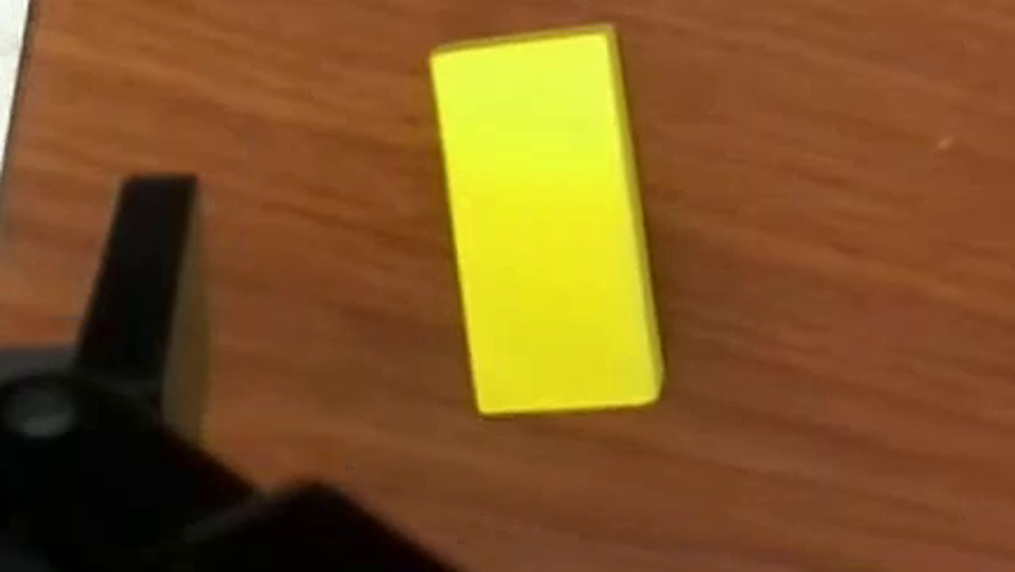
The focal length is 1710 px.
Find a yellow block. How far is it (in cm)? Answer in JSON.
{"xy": [542, 187], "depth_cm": 26.7}
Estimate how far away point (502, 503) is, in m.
0.295
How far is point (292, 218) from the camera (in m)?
0.298
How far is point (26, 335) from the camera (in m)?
0.313
